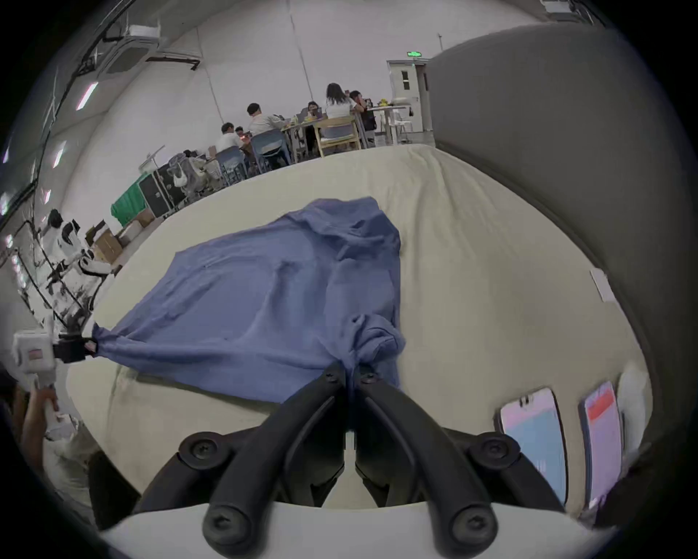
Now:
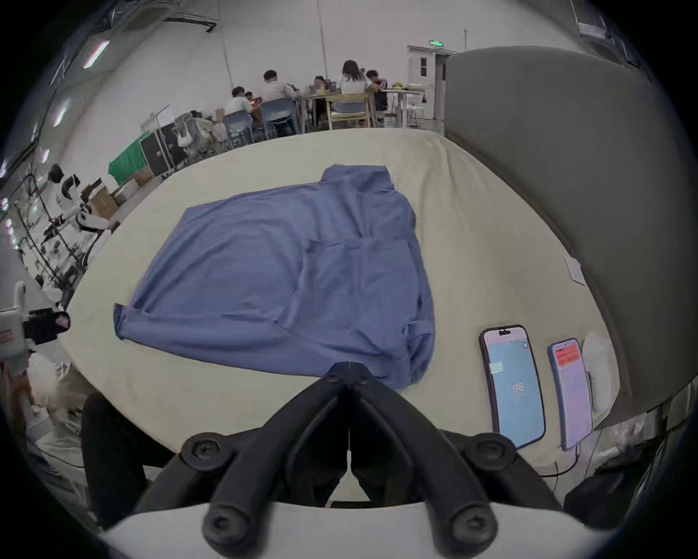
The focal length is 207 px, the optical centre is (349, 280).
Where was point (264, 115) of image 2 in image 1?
[256, 149]
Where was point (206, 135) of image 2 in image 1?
[201, 174]
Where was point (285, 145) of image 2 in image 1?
[273, 179]
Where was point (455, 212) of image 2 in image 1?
[459, 239]
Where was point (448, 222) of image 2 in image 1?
[452, 255]
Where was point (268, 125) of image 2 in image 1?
[260, 158]
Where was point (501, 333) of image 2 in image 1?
[523, 402]
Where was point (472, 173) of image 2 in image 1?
[472, 185]
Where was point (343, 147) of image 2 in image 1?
[330, 176]
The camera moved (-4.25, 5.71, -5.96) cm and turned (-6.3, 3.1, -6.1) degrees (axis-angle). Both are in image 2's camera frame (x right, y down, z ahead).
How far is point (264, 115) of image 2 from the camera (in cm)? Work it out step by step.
Same point in image 1: (256, 149)
Lens distortion: too large to triangulate
Depth: about 211.6 cm
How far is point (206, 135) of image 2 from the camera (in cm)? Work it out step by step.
Same point in image 1: (201, 174)
Lens distortion: too large to triangulate
Depth: about 249.0 cm
